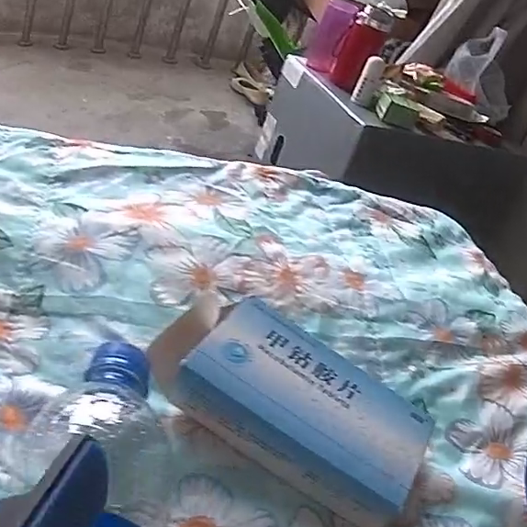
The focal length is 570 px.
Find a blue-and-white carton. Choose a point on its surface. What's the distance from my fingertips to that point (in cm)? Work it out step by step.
Where the fingertips would meet: pixel (309, 442), depth ≈ 13.1 cm
Blue-and-white carton: pixel (251, 374), depth ≈ 27.2 cm
Forward = object depth − fingertip depth = 27.2 − 13.1 = 14.1 cm
Right of the fingertips ≈ -2.9 cm
Down from the fingertips ≈ 0.3 cm
Distance = √(forward² + right² + down²) = √(14.1² + (-2.9)² + 0.3²) = 14.4 cm
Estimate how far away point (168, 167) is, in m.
0.422
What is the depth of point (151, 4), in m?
1.851
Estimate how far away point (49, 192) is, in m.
0.362
